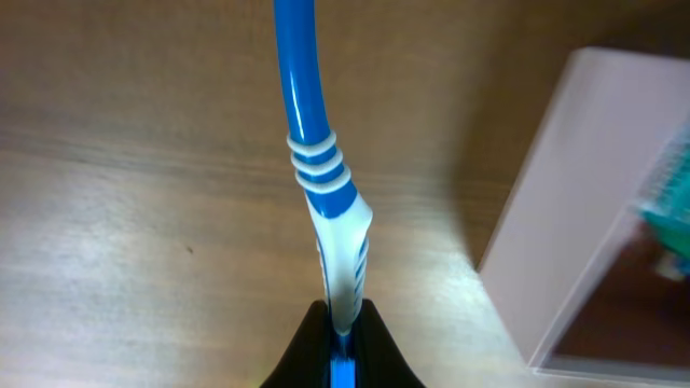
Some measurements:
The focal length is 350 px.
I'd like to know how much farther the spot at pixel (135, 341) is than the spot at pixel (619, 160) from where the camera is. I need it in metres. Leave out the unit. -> 0.156
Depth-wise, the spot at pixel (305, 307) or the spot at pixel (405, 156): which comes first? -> spot at pixel (405, 156)
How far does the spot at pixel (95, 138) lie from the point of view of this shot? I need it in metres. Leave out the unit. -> 0.239
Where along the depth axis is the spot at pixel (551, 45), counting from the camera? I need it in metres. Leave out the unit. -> 0.221
